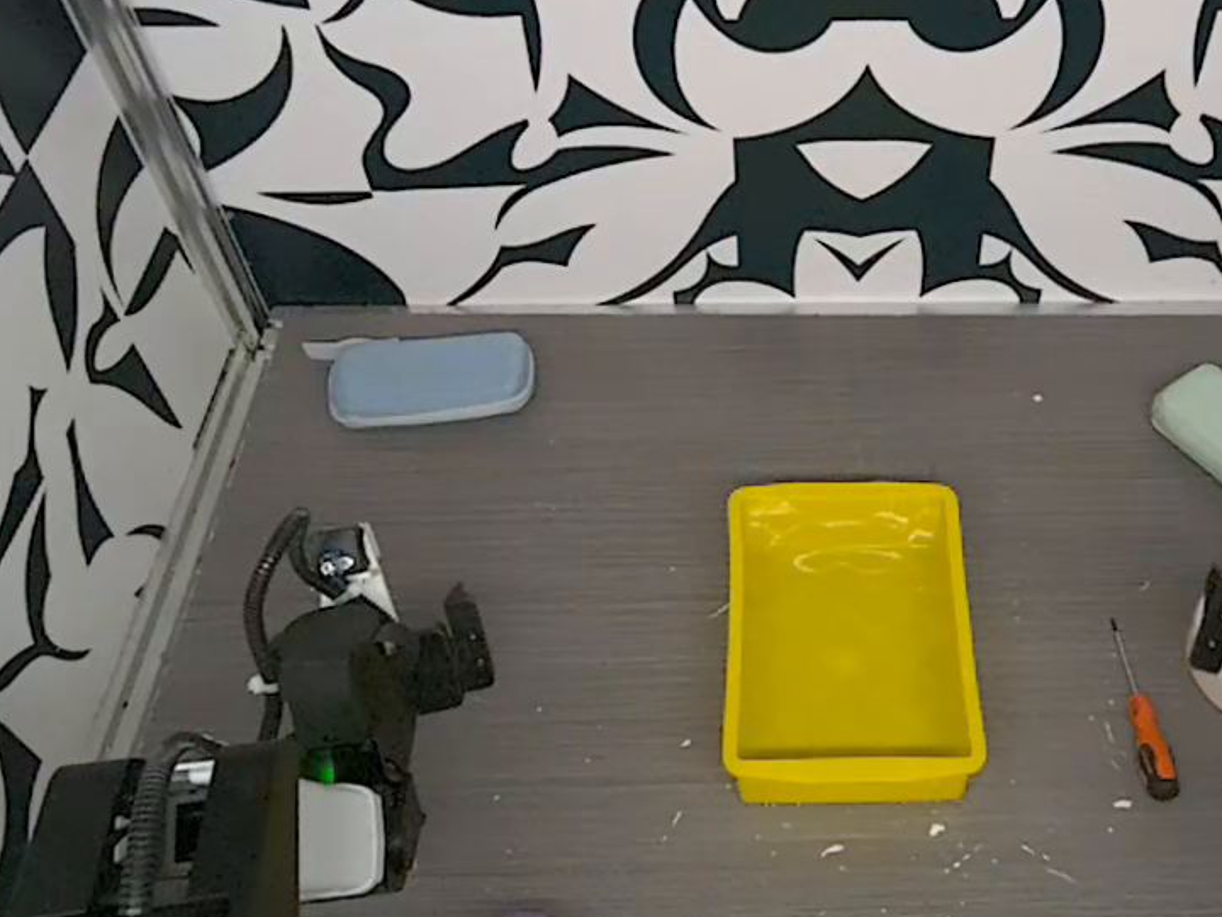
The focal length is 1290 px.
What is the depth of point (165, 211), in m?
1.147
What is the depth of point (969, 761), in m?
0.869
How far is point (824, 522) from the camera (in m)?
1.061
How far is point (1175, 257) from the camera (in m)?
1.245
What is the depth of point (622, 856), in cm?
90.7
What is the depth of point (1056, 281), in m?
1.258
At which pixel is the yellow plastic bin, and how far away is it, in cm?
(851, 669), 100.4 cm
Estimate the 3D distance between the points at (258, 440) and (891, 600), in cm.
61.1
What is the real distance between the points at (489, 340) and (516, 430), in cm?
9.4
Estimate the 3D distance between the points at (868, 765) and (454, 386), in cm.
52.8
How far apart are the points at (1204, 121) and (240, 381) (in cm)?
93.5
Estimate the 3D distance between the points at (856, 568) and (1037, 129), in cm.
41.8
